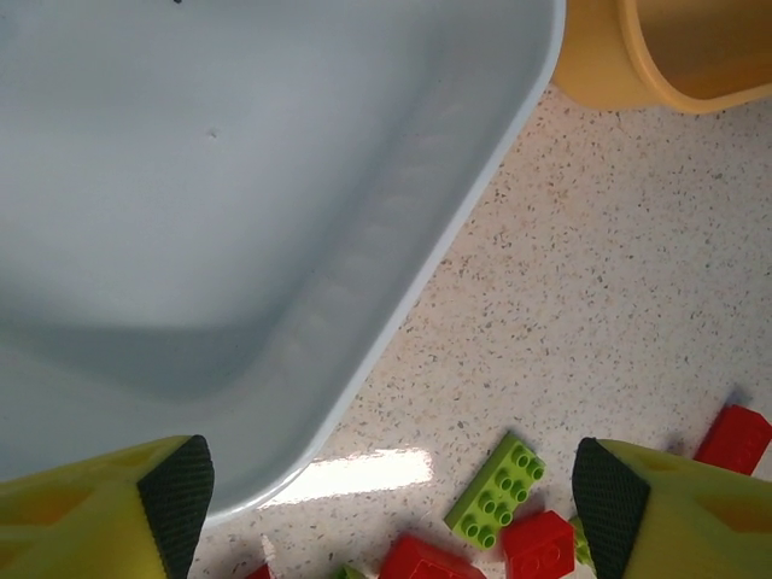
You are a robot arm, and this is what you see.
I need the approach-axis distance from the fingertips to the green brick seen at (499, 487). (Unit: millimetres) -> 119 millimetres
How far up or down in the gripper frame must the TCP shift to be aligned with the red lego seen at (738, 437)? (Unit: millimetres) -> 183 millimetres down
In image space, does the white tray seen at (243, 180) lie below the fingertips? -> no
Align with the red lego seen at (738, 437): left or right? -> right
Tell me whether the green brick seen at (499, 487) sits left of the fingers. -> no
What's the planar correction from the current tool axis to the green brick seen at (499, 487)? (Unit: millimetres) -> 61 millimetres right, 148 millimetres down
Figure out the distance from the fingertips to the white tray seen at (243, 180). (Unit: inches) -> 5.5 inches
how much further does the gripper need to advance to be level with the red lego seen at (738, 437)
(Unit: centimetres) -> 19.6 centimetres
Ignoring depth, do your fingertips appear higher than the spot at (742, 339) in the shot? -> no
